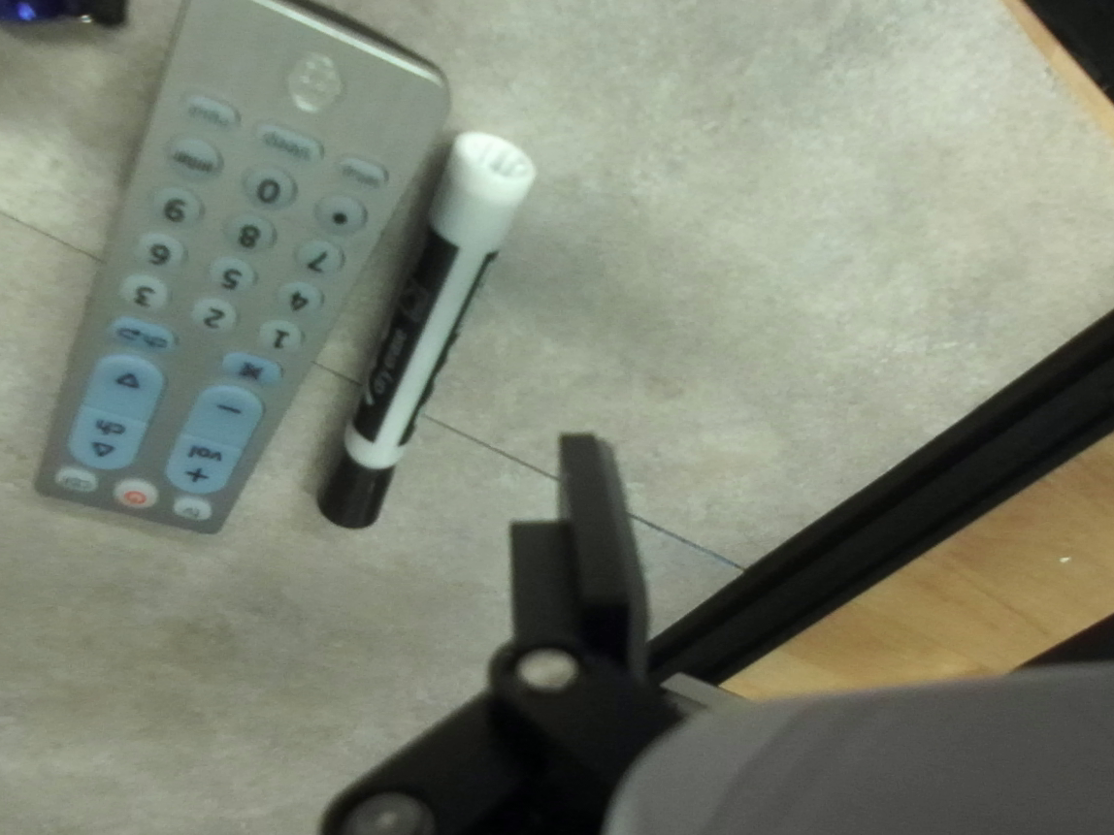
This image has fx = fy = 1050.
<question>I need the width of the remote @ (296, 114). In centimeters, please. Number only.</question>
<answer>4.7</answer>
